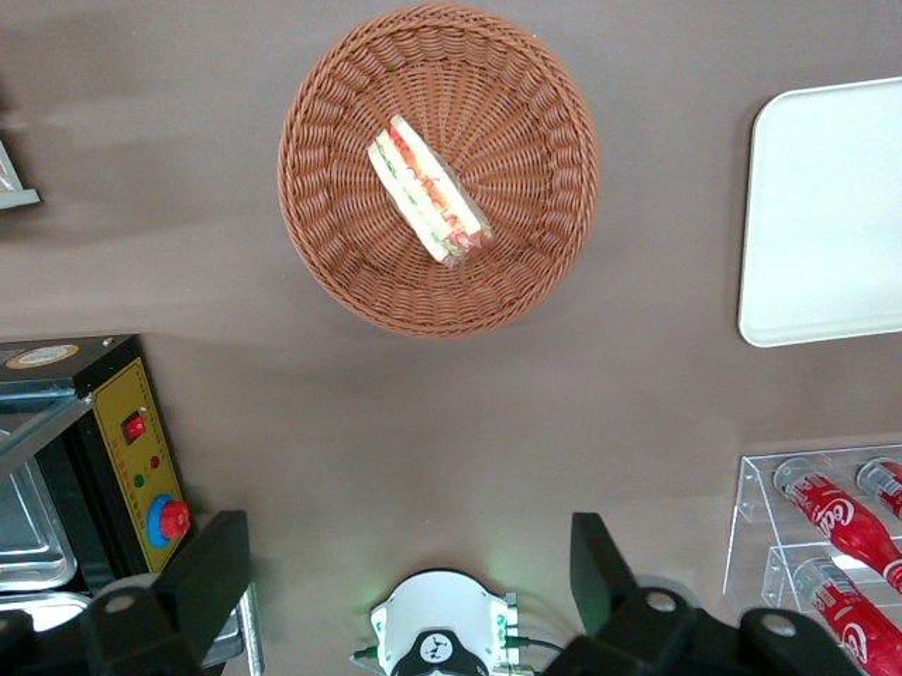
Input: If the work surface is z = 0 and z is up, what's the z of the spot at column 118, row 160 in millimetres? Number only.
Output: 0
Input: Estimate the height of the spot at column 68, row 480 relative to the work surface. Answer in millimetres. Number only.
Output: 133
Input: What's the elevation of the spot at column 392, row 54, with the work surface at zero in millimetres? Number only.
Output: 32
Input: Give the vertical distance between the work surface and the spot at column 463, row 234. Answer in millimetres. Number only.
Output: 128
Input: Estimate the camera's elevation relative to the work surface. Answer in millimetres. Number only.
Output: 572
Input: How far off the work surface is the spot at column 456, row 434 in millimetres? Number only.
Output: 0
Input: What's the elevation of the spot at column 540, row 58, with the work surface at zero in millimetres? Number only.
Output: 57
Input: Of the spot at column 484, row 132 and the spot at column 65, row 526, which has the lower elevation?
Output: spot at column 484, row 132
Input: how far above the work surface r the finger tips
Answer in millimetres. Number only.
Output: 439
